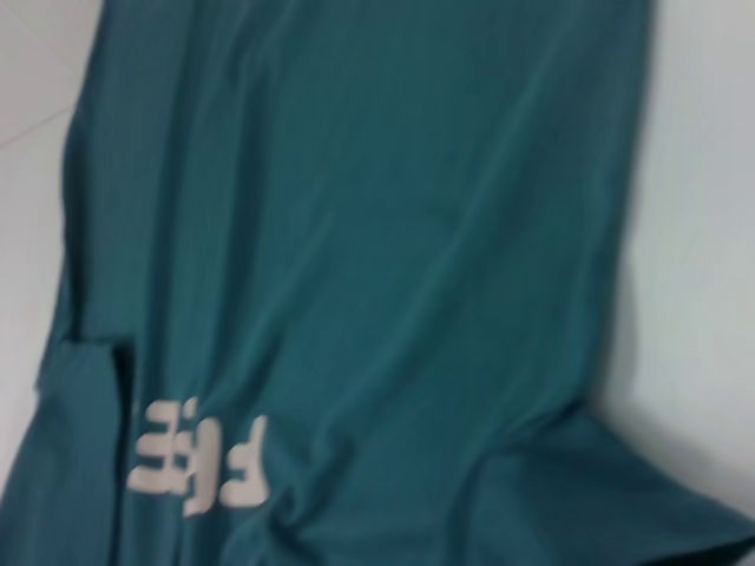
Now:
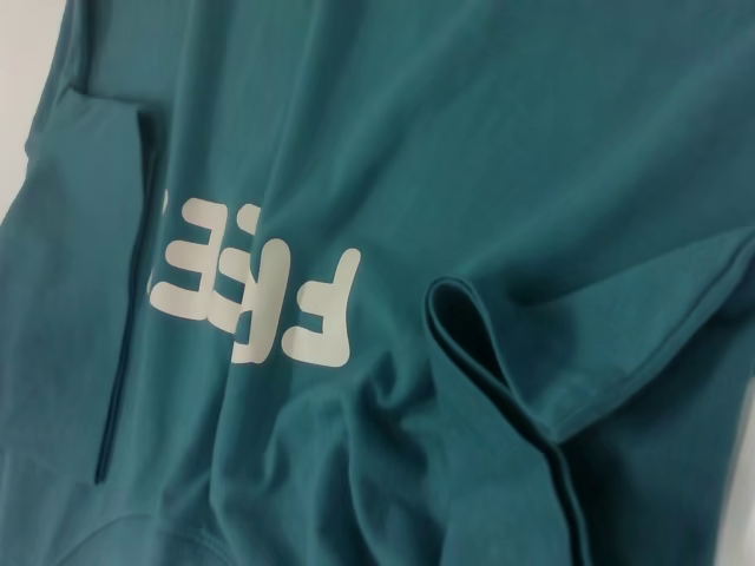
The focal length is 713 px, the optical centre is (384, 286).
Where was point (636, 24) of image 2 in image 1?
[403, 241]
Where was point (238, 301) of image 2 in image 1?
[187, 468]
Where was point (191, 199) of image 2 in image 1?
[153, 402]
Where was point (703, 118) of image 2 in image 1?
[440, 293]
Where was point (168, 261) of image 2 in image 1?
[138, 452]
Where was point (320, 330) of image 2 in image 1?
[244, 480]
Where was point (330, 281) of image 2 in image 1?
[248, 442]
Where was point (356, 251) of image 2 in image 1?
[263, 417]
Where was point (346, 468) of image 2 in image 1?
out of view
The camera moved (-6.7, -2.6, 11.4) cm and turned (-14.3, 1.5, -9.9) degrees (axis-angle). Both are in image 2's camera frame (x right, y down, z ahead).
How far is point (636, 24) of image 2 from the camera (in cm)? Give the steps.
Match in image 1: (403, 241)
Lens distortion: small
With the camera's turn undone = (403, 241) rotated by (14.3, -1.5, 9.9) degrees = (409, 59)
Shift in x = 409 - 636 = -227 px
Pixels from centre = 409 - 384 = 25 px
Depth = (focal length * move right - pixels from centre * move ahead) / shift = (713 * (-6.7) - 25 * 11.4) / (-227) = (-4777.1 - 285) / (-227) = -5062.1 / (-227) = 22.3 cm
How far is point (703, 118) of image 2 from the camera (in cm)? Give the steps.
Match in image 1: (440, 293)
Lens distortion: small
With the camera's turn undone = (440, 293) rotated by (14.3, -1.5, 9.9) degrees = (436, 121)
Shift in x = 436 - 703 = -267 px
Pixels from centre = 436 - 384 = 52 px
Depth = (focal length * move right - pixels from centre * move ahead) / shift = (713 * (-6.7) - 52 * 11.4) / (-267) = (-4777.1 - 592.8) / (-267) = -5369.9 / (-267) = 20.1 cm
